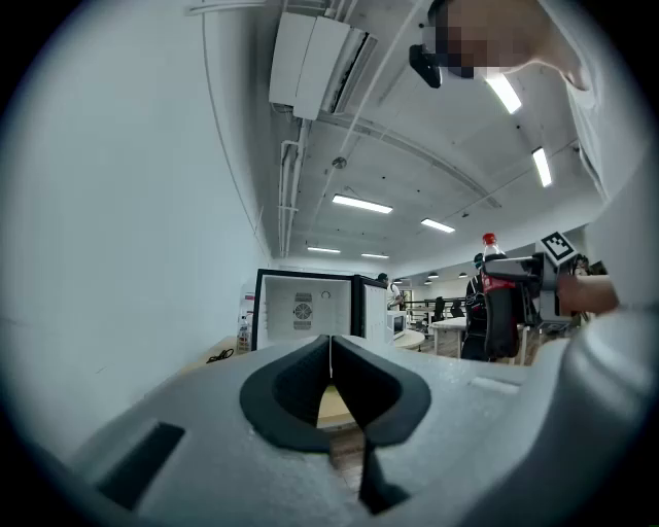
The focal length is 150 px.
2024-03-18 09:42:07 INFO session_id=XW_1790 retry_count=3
Prompt: For the surface at (188, 269) and the surface at (274, 215), which is farther from the camera?
Response: The surface at (274, 215).

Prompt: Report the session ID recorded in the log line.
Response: The session ID is XW_1790.

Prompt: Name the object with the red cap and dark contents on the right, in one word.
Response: Bottle

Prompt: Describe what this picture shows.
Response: A fisheye view from a gripper shows a small open fridge by a white wall, with a person leaning in on the right and a bottle held in another gripper in a bright room.

Prompt: Is the surface at (427, 290) nearer the camera than the open fridge seen at (304, 306), or is it the reverse?
Response: The open fridge seen at (304, 306).

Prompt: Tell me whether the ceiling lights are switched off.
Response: No, the ceiling lights are on.

Prompt: Which sits in front relative to the camera, the surface at (440, 299) or the surface at (426, 153)?
Response: The surface at (426, 153).

